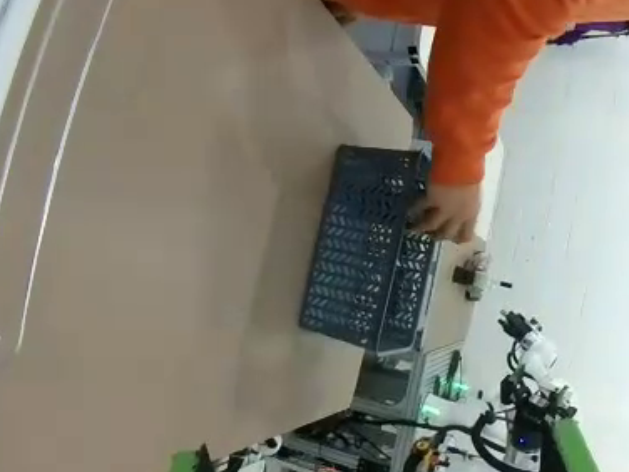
the depth at the spot at 417,181 (m)? Reply in plain English. The image puts the spot at 417,181 at a depth of 0.831 m.
If you measured straight from the spot at 417,181 to the spot at 9,417 with a ruler, what would you get (m)? Reply in plain English. The vector from the spot at 417,181 to the spot at 9,417 has a length of 0.605 m.
depth of the spot at 9,417
Report lengths in m. Reply in plain English. The depth of the spot at 9,417 is 0.410 m.
Estimate the distance that separates the spot at 266,139 and the spot at 141,146. Report lengths in m. Reply in plain English. The spot at 266,139 and the spot at 141,146 are 0.217 m apart.
Out of the spot at 194,56 and the spot at 64,333, which one is the farther away? Reply in plain English. Comparing the spot at 194,56 with the spot at 64,333, the object at greater depth is the spot at 194,56.
How distant is the spot at 502,205 from the spot at 64,333 (m)? Reply in plain English. The segment joining the spot at 64,333 and the spot at 502,205 has a length of 4.456 m.
Could you estimate how far the spot at 266,139 is from the camera (m)? Reply in plain English. The camera's distance to the spot at 266,139 comes out to 0.696 m.
